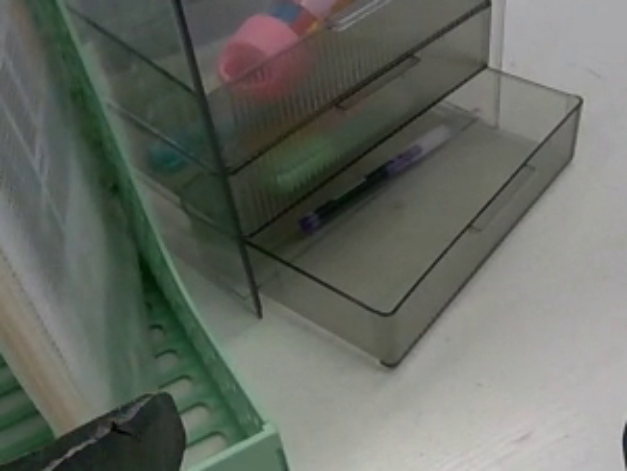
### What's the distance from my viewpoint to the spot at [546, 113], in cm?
59.5

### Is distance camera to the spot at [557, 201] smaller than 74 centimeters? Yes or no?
yes

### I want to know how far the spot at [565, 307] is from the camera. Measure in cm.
49.7

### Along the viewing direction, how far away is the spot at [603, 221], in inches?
21.6

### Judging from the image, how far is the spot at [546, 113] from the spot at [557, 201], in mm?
70

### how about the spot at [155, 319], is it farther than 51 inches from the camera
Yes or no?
no

